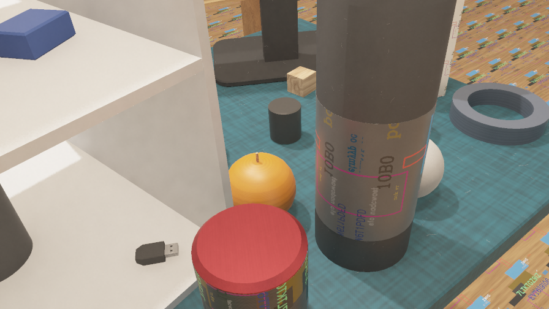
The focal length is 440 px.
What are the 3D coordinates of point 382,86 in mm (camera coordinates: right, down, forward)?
(68, -43, 276)

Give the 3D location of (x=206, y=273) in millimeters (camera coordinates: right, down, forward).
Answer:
(-40, 70, 260)

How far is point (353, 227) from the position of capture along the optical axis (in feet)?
1.17

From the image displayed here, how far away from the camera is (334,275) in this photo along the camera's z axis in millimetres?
385

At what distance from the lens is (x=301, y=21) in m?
0.88

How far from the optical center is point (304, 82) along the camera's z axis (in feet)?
2.04

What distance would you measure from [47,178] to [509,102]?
1.909ft

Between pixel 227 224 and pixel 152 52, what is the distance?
0.13 meters

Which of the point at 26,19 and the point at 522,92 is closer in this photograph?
the point at 26,19

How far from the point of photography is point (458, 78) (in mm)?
2073

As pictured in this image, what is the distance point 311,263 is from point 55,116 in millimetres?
249

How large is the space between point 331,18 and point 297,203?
23.3 cm

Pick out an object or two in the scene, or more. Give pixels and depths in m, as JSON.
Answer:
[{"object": "cube", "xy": [301, 81], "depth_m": 0.620}, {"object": "block", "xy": [34, 33], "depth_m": 0.296}, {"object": "cylinder", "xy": [285, 120], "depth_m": 0.522}]

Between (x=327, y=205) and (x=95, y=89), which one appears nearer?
(x=95, y=89)

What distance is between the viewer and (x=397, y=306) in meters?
0.36

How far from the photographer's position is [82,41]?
325mm

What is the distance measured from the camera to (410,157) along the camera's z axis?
1.039 feet

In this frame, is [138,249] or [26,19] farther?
[138,249]
